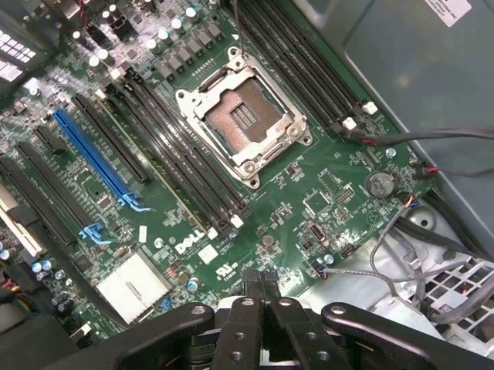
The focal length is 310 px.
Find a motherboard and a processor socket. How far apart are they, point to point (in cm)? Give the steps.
Motherboard: pixel (177, 157), depth ≈ 25.1 cm
Processor socket: pixel (241, 113), depth ≈ 24.9 cm
Difference across the image ≈ 6.3 cm
Depth difference = 25.1 - 24.9 = 0.2 cm
Straight-line distance = sqrt(difference across the image^2 + depth difference^2) = sqrt(6.3^2 + 0.2^2) = 6.3 cm
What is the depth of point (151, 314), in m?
0.251
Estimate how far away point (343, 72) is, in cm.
24.9
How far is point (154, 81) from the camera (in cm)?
25.1
